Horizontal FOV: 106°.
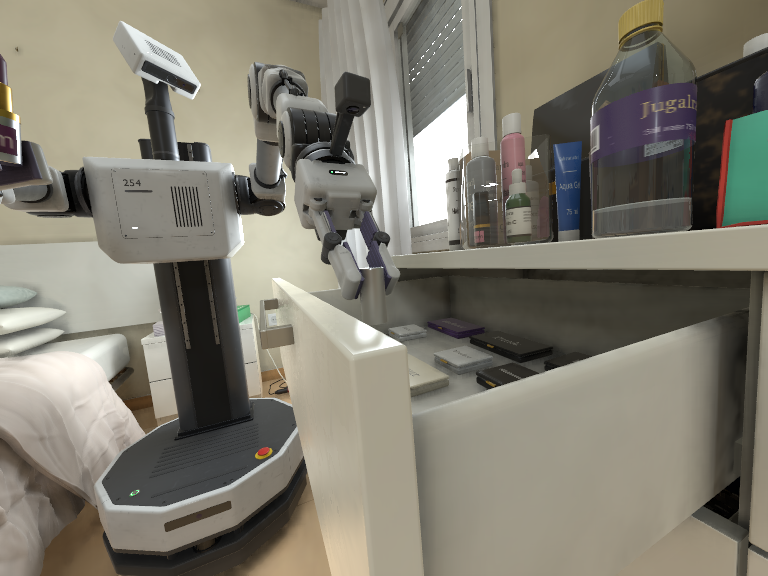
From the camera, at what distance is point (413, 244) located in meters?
1.491

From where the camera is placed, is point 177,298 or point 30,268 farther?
point 30,268

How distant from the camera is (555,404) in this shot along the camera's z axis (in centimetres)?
13.7

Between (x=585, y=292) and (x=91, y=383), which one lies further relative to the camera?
(x=91, y=383)

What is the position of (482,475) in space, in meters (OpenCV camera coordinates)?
(0.041, 0.078, 0.122)

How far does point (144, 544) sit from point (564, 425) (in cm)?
101.7

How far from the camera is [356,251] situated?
1812 mm

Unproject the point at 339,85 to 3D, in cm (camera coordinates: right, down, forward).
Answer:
(-3.6, -16.4, 23.6)

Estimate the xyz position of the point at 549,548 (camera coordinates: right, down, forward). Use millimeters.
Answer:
(81, 127, 142)

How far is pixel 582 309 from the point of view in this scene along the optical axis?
45.2 cm

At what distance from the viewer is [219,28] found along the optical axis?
5.942ft

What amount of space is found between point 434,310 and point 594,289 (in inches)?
14.68

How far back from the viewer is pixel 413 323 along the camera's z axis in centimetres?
73.1

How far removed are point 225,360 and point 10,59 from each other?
1998 millimetres

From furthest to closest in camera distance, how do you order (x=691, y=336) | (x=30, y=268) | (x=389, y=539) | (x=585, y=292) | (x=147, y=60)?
(x=30, y=268), (x=147, y=60), (x=585, y=292), (x=691, y=336), (x=389, y=539)

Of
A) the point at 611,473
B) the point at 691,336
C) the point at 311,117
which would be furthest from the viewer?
the point at 311,117

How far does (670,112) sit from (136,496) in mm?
1214

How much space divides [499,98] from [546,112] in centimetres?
30.2

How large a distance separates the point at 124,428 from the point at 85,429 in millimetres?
185

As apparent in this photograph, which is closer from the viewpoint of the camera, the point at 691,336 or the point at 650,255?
the point at 691,336

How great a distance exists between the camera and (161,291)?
93.0 centimetres

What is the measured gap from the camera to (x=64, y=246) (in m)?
1.578

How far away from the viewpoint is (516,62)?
0.840m
